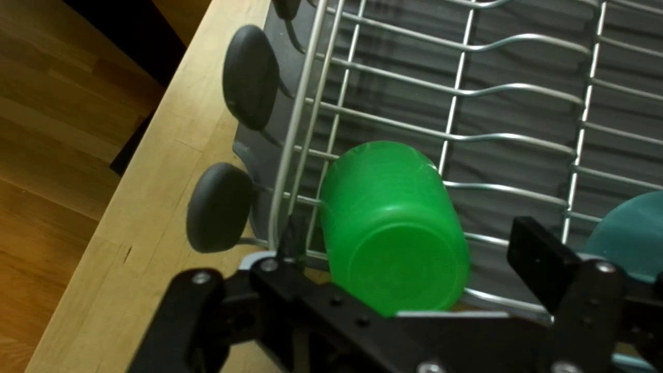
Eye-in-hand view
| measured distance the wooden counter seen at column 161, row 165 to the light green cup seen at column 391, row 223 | 202 mm. |
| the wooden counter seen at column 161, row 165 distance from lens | 279 mm. |
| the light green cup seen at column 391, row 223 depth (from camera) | 145 mm. |
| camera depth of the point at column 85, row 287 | 270 mm. |
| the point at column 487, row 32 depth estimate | 255 mm. |
